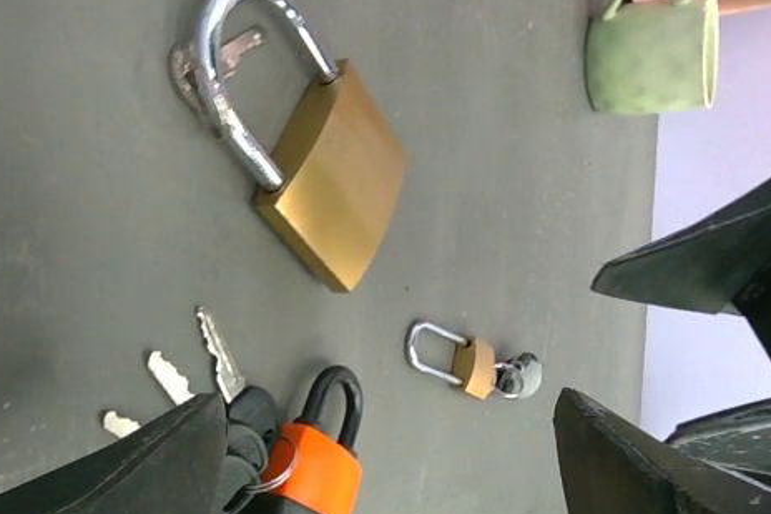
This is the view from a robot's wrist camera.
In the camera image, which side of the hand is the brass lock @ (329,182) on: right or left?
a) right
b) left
b
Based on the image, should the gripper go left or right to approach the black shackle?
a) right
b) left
b
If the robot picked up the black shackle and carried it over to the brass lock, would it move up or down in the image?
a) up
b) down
a
